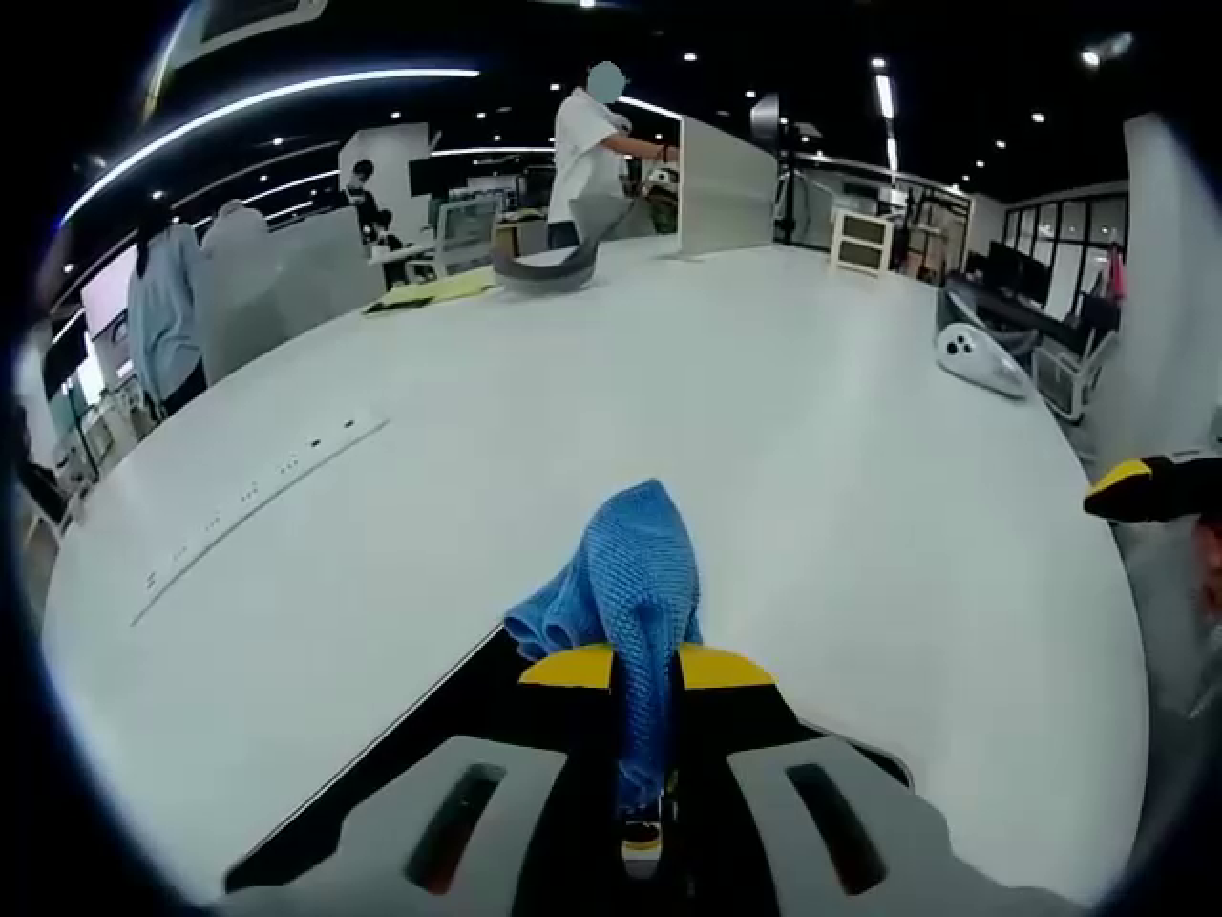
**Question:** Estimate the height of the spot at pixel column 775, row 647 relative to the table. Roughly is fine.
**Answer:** It's 0 inches up.

